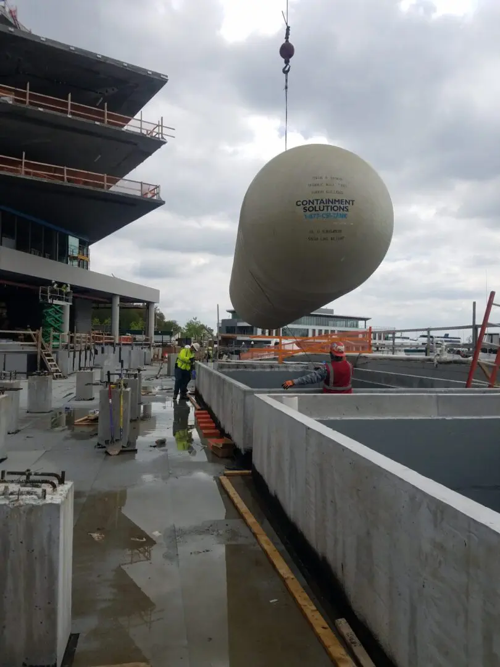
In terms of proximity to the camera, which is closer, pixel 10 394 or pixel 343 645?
pixel 343 645

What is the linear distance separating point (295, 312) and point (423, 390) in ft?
7.18

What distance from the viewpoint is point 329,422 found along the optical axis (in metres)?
4.59

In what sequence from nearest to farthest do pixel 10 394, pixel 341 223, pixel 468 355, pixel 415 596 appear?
pixel 415 596 < pixel 341 223 < pixel 10 394 < pixel 468 355

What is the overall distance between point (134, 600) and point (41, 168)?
90.4 ft

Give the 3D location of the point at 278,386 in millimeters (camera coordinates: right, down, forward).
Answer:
(736, 1369, 12258)

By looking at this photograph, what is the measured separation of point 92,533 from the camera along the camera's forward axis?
451 centimetres

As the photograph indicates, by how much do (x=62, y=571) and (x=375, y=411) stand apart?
4.13m

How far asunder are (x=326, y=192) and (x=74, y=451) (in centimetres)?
575

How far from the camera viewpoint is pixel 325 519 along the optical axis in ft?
11.7

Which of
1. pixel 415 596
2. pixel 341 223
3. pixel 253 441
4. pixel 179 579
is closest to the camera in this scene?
pixel 415 596

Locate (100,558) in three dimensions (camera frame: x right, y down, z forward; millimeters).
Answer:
(-1260, 1894, 4023)

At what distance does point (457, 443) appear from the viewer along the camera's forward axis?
15.4 ft

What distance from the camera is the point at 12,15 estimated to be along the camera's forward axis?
28.0 m

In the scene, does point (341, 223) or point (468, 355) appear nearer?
point (341, 223)

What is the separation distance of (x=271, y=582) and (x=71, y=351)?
21.3 meters

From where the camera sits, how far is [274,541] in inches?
174

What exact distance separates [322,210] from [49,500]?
10.6 ft

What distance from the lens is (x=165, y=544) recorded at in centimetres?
430

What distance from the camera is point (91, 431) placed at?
923 centimetres

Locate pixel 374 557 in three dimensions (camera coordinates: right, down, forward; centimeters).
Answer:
(73, 131, 279)

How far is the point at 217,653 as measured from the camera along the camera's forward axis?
9.42ft

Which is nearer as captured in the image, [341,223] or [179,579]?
[179,579]
